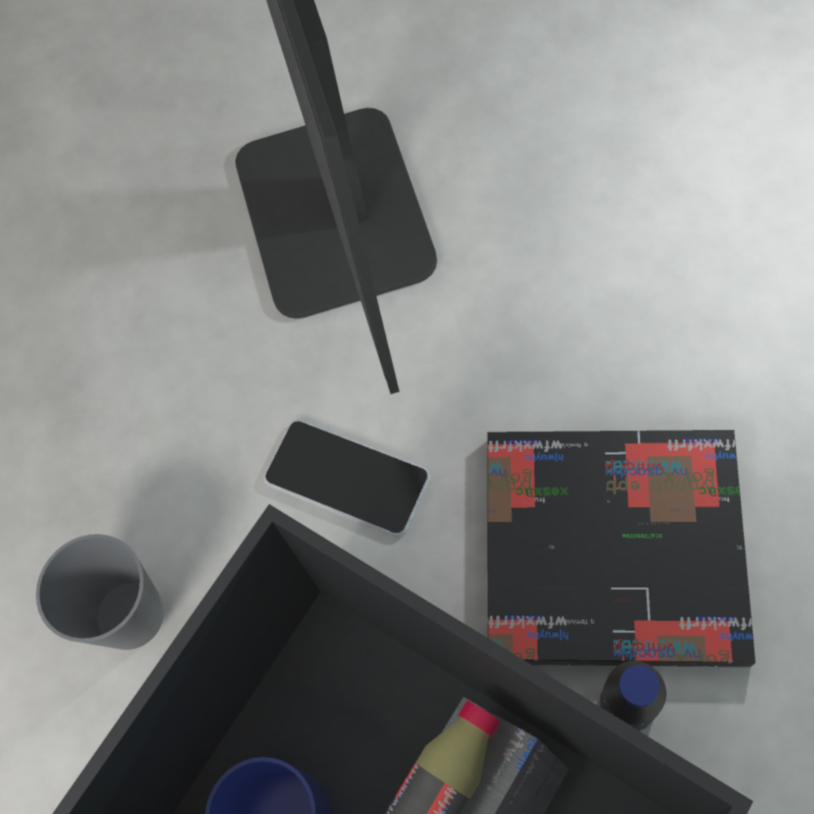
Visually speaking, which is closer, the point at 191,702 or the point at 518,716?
the point at 191,702

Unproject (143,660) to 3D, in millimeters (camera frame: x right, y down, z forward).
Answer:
(-234, 226, 1006)

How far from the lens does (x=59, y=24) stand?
1.301 m

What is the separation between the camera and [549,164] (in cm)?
116.8

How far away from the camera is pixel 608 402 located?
3.478 feet

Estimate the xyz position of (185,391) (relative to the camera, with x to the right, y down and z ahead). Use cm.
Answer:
(-21.7, -1.6, 110.5)

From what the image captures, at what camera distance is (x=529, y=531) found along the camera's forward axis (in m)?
0.996

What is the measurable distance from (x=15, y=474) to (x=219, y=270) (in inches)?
11.19

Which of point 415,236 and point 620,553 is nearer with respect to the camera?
point 620,553

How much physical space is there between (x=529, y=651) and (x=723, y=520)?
205 mm

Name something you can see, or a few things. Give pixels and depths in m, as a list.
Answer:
- box (618,549): 0.982 m
- monitor (303,203): 1.165 m

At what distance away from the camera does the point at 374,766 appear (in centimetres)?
95.0

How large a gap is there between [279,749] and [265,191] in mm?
559

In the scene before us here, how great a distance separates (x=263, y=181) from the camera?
1180 mm

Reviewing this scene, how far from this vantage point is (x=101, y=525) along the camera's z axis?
105.9 cm

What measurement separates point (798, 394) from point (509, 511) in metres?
0.294

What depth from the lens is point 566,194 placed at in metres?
1.152

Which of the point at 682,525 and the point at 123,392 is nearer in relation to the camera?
the point at 682,525
